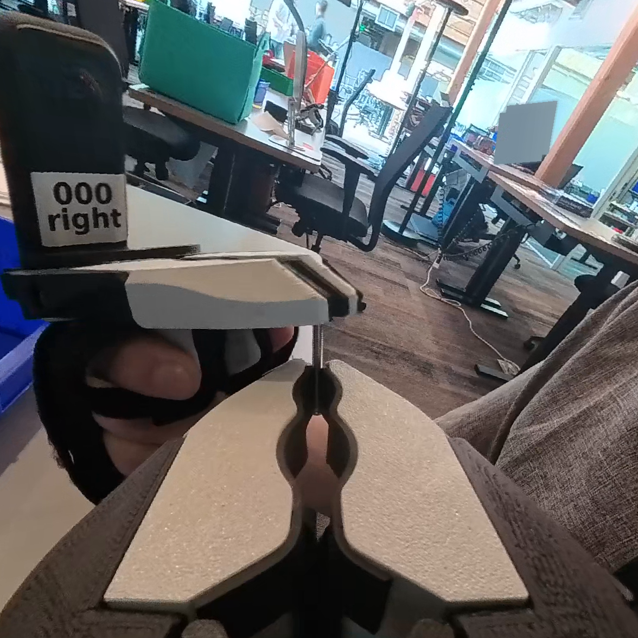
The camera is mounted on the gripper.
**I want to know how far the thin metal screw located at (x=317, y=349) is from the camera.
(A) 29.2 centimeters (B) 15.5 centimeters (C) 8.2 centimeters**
B

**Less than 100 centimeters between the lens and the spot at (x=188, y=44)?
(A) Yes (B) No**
B

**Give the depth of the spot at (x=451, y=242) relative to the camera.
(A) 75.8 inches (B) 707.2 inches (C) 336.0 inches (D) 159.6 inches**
D

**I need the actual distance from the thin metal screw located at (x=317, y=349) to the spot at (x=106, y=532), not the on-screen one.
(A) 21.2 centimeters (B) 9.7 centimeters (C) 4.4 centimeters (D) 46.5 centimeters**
B

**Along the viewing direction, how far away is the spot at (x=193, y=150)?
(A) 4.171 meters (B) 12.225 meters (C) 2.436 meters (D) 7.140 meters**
C

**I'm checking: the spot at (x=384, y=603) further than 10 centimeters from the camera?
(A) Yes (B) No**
B

